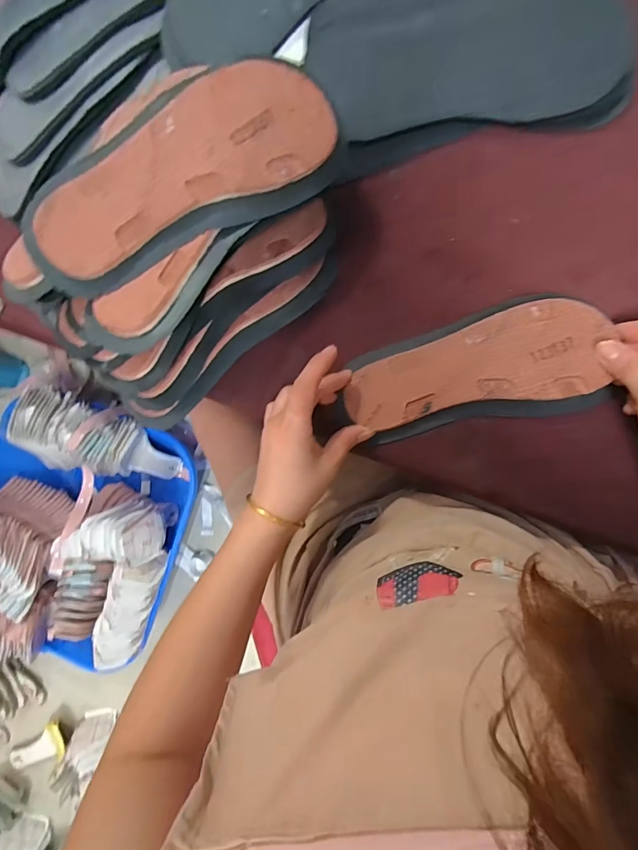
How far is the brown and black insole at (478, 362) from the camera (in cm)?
37.6
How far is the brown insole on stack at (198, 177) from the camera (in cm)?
31.9
